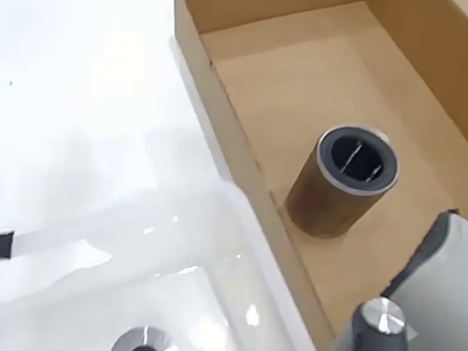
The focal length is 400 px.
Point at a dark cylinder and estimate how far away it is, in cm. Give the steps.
Location: (340, 180)
Edge pixels: (311, 152), (369, 210)
Span in the image = sqrt((369 - 311)^2 + (210 - 152)^2) = 82 px
Physical span ≈ 5.0 cm
Depth = focal length * physical span / span in the image = 400 * 5.0 / 82 = 24.4 cm
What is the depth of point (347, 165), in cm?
25.7
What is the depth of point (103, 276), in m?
0.279
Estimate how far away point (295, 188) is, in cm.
27.1
